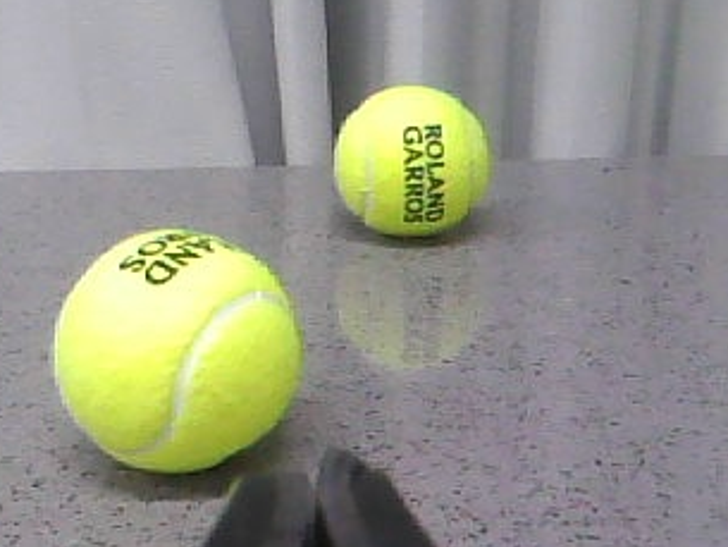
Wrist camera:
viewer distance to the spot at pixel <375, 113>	510 mm
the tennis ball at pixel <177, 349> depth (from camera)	300 mm
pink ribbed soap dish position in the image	no pink ribbed soap dish visible
